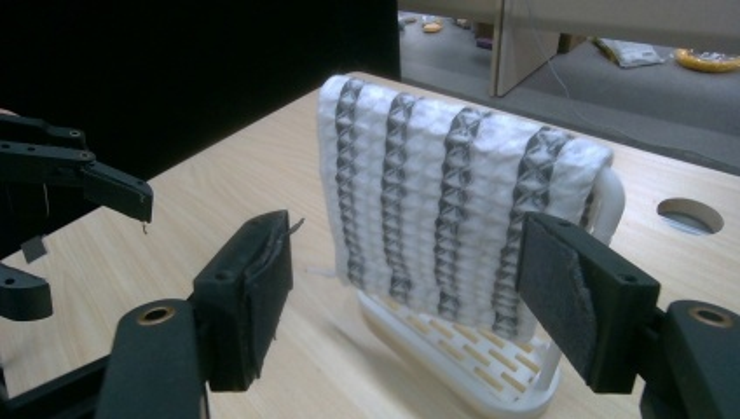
1. i need the depth for point 419,170
A: 28.6 cm B: 17.9 cm C: 45.5 cm
B
2. Kindly provide the distance between the towel at 445,201 and point 198,243.
A: 23.0 cm B: 32.9 cm C: 67.1 cm D: 47.0 cm
B
3. Please report the distance between the lens and the towel at 445,201.
A: 106.0 cm B: 32.3 cm C: 17.8 cm D: 58.5 cm
C
4. Depth reading at point 583,281?
A: 4.0 cm B: 7.5 cm
B
5. Looking at this photo, what's the depth of point 397,341?
A: 30.0 cm B: 104.5 cm C: 16.1 cm D: 56.0 cm
A
6. depth from camera for point 555,393
A: 47.9 cm B: 25.6 cm C: 13.7 cm
B
7. Quick one: depth of point 198,243?
A: 41.6 cm B: 64.2 cm C: 99.0 cm
A
8. what is distance of point 46,287 to the camera
A: 15.4 cm B: 29.6 cm
A
